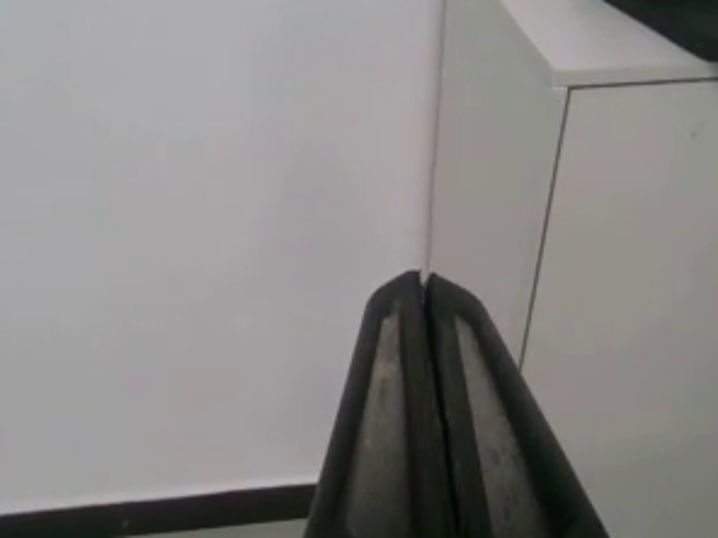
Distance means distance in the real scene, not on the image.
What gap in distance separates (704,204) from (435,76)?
25.0 cm

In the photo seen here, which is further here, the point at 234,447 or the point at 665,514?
the point at 234,447

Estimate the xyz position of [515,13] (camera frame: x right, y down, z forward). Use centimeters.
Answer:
(7.9, -13.0, 41.6)

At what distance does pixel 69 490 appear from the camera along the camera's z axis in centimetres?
79.0

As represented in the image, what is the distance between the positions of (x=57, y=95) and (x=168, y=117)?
7.7cm

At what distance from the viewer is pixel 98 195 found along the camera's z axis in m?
0.613

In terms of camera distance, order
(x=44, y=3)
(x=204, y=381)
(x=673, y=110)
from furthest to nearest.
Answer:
1. (x=204, y=381)
2. (x=44, y=3)
3. (x=673, y=110)

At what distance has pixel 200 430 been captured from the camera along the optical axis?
2.521ft

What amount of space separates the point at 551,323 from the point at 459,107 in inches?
6.97

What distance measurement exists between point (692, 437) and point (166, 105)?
0.439 meters

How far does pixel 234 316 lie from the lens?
69.6cm

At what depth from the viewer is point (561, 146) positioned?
0.374 meters

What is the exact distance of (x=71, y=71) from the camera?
0.560 m

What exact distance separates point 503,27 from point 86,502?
0.636 metres

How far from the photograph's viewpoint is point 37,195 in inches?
23.83

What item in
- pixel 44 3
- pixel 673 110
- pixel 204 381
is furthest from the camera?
pixel 204 381

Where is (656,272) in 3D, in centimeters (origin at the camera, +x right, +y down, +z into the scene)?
(16.2, 0.2, 43.3)

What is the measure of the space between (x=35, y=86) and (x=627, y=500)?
519mm

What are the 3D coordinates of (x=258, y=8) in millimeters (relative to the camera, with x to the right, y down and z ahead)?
(-70, -177, 557)

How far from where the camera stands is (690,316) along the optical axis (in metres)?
0.460

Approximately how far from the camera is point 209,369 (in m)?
0.727

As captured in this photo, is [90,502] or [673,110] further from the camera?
[90,502]

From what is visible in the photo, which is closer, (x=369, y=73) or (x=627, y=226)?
(x=627, y=226)
